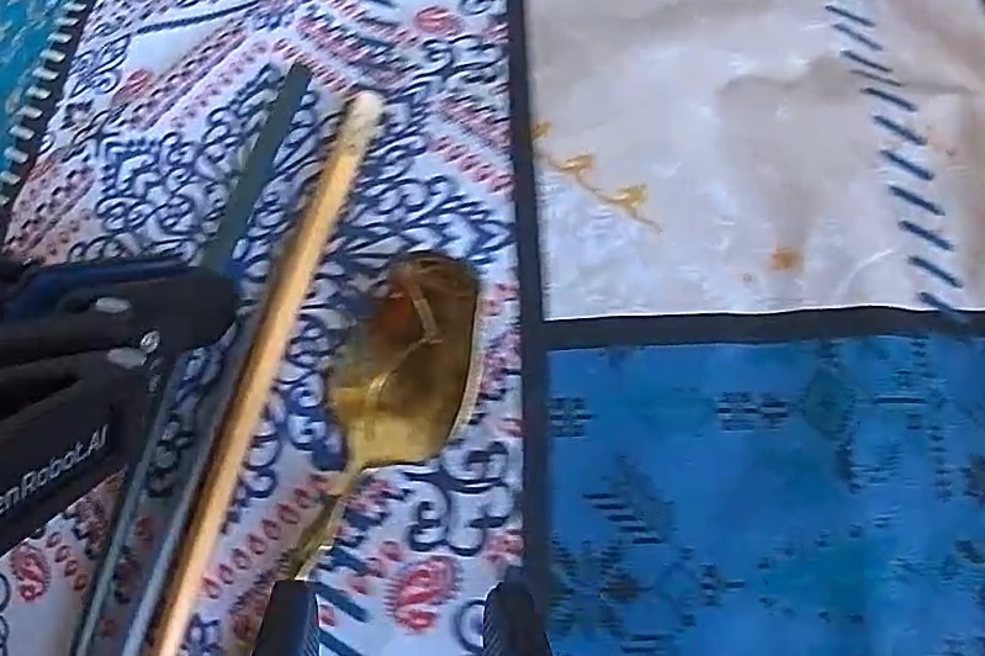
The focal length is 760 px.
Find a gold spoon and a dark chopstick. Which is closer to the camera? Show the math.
Gold spoon: at (414, 359), depth ≈ 16.8 cm
Dark chopstick: at (266, 162), depth ≈ 21.1 cm
Depths: 16.8 < 21.1
Closer to the camera: gold spoon
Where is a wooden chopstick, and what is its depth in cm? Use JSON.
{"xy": [265, 358], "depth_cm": 18.5}
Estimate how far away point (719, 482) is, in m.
0.152
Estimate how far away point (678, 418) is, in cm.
15.8
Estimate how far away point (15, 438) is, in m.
0.099
